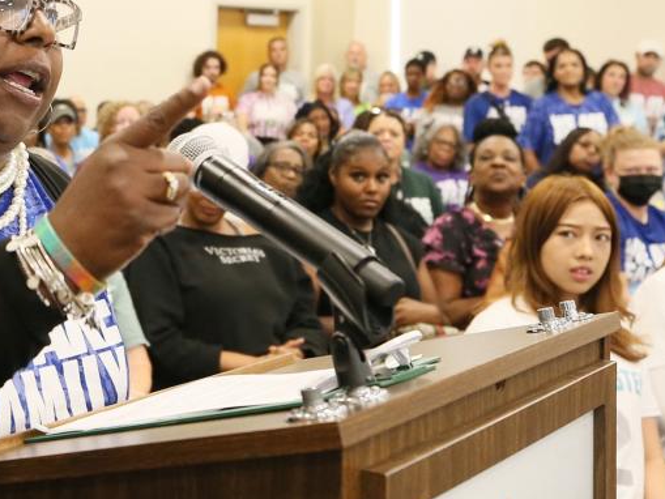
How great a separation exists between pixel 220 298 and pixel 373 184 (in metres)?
0.92

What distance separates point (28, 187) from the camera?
1.44 meters

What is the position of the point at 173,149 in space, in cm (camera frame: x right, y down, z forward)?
(-14, -9, 120)

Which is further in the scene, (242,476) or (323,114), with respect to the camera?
(323,114)

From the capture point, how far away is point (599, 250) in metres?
2.97

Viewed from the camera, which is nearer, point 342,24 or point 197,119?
point 197,119

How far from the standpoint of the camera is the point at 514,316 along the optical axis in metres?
2.88

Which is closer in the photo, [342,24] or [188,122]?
[188,122]

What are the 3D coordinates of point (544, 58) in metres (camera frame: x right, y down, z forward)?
(1.93, -1.75, 12.54)

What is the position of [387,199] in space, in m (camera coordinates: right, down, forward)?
(0.19, -0.18, 4.84)

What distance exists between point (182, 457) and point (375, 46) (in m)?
13.4

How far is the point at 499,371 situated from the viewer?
1.19 m

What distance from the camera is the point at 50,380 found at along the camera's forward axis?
1.31 meters

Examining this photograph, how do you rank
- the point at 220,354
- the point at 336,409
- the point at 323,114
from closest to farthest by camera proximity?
the point at 336,409 → the point at 220,354 → the point at 323,114

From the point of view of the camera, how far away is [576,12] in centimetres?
1241

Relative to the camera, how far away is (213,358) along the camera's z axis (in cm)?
366

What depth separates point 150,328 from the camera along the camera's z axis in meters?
3.67

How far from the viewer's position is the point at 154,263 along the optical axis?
3.75m

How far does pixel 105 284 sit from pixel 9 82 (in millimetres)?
361

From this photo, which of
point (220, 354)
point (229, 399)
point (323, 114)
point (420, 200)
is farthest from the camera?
point (323, 114)

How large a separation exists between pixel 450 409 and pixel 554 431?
26 centimetres

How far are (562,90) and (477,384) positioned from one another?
9.41 metres

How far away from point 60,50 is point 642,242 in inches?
156
